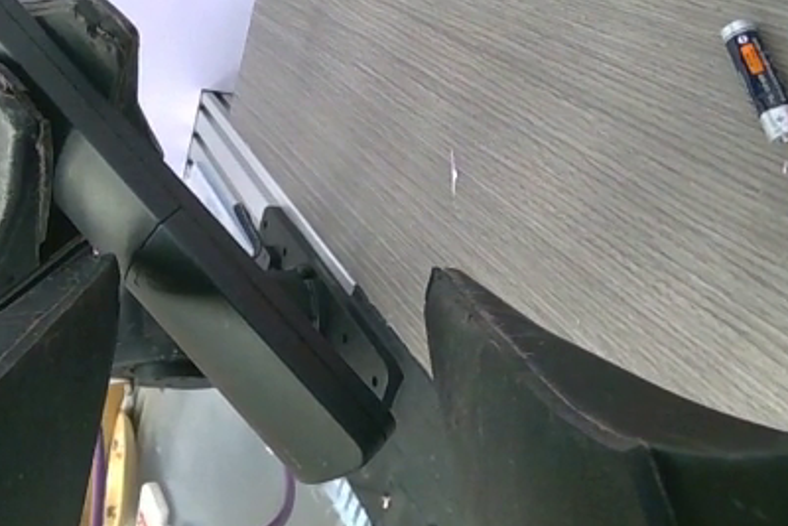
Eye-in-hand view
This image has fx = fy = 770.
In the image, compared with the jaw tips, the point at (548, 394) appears lower.
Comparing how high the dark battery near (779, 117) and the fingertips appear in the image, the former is higher.
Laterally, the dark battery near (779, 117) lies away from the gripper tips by 15.3 cm right.
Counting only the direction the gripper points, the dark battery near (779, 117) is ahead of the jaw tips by 8.4 cm.
